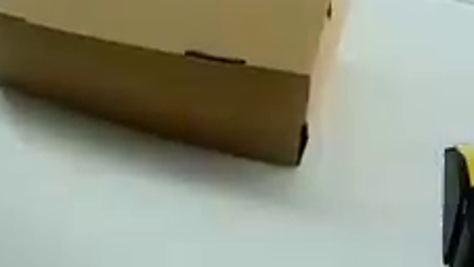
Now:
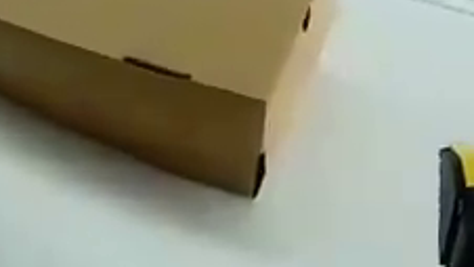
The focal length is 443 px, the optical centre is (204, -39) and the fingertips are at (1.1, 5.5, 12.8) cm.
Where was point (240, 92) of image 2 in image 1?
[290, 70]
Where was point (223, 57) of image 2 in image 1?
[265, 47]
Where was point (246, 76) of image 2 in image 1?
[287, 60]
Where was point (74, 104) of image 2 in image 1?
[122, 100]
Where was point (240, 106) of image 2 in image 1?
[287, 83]
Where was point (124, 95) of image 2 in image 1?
[174, 87]
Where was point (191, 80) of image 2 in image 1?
[246, 65]
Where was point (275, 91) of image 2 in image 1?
[313, 70]
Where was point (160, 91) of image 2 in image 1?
[214, 78]
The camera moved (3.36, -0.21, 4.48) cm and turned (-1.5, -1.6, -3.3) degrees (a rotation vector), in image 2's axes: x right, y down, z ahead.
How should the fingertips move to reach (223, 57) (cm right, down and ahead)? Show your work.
In image 1: (265, 47)
Lens distortion: small
Without the rotation = (265, 47) rotated by (1.5, 1.6, 3.3) degrees = (273, 39)
Parallax in x = 273 − 223 = 50 px
Pixels from centre = 273 − 204 = 69 px
Depth = (focal length × move right − pixels from centre × move ahead) ÷ parallax = (443 × 3.36 − 69 × 4.48) ÷ 50 = (1488.48 − 309.12) ÷ 50 = 1179.36 ÷ 50 = 23.6 cm
Right of the camera = (x − centre x) × depth ÷ focal length = (223 − 204) × 23.6 ÷ 443 = 1.0 cm
Down from the camera = (y − centre y) × depth ÷ focal length = (57 − (-39)) × 23.6 ÷ 443 = 5.1 cm
From the fingertips = (right, down, depth) − fingertips = (1.0, 5.1, 23.6) − (1.1, 5.5, 12.8) = (-0.1, -0.4, 10.8) cm
If I closed now, would that point be between the fingertips? no
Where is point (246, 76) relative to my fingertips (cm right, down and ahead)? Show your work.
In image 1: (287, 60)
Lens distortion: small
Without the rotation = (287, 60) rotated by (1.5, 1.6, 3.3) degrees = (294, 53)
Parallax in x = 294 − 246 = 48 px
Pixels from centre = 294 − 204 = 90 px
Depth = (focal length × move right − pixels from centre × move ahead) ÷ parallax = (443 × 3.36 − 90 × 4.48) ÷ 48 = (1488.48 − 403.2) ÷ 48 = 1085.28 ÷ 48 = 22.6 cm
Right of the camera ≈ 2.2 cm
Down from the camera ≈ 6.1 cm
From the fingertips = (right, down, depth) − fingertips = (2.2, 6.1, 22.6) − (1.1, 5.5, 12.8) = (1.1, 0.6, 9.8) cm
If I closed now, would that point be between the fingertips? no
